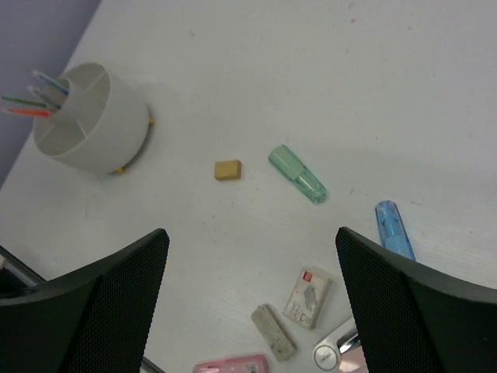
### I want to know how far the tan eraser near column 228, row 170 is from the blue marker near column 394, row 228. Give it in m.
approximately 0.202 m

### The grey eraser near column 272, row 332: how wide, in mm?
approximately 24 mm

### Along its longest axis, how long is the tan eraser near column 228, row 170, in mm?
approximately 36 mm

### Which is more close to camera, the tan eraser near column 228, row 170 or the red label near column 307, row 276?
the red label

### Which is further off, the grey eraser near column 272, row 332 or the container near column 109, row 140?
the container

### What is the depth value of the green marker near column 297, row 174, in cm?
approximately 34.7 cm

